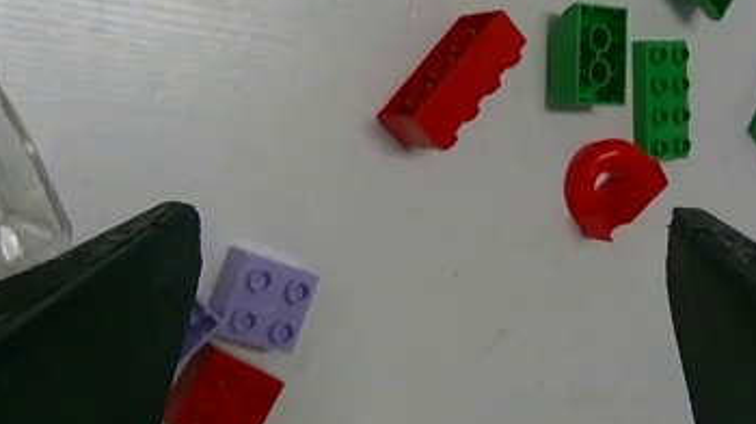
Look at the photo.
> If the robot exchanged the positions of the small green brick at (659, 61) and the red lego at (463, 68), would the small green brick at (659, 61) appear on the left or right of the red lego at (463, 68)?
Options: right | left
left
> If you walked around to the far side and faced the camera, would the small green brick at (659, 61) be on your left or right relative to the red lego at (463, 68)?
Options: right | left
left
